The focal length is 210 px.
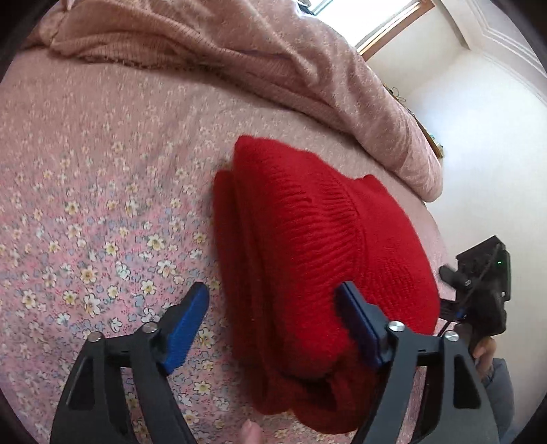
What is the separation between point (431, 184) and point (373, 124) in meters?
0.520

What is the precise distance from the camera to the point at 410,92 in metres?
1.895

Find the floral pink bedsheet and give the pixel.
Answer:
(89,204)

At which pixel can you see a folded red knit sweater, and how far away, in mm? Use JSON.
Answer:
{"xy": [317, 246], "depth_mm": 108}

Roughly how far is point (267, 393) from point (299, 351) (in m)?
0.058

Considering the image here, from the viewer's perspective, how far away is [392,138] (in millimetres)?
423

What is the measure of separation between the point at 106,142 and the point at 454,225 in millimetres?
2160

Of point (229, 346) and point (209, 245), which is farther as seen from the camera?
point (209, 245)

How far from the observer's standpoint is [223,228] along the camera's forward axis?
151mm

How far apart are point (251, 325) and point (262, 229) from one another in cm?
6.3

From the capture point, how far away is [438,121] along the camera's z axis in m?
1.561

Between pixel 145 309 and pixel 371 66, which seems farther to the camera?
pixel 371 66

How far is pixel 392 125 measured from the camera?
38.7 centimetres

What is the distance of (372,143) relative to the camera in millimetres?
432

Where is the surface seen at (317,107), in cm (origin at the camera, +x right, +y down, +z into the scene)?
(7.8, -22.0, 32.9)

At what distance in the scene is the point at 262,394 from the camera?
10.6 cm

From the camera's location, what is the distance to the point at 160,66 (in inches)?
7.80

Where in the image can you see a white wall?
[479,136]

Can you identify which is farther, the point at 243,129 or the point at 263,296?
the point at 243,129

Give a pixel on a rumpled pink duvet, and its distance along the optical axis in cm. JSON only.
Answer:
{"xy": [239, 55], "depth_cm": 21.6}

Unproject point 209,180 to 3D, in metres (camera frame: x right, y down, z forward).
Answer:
(-0.055, -0.041, 0.168)
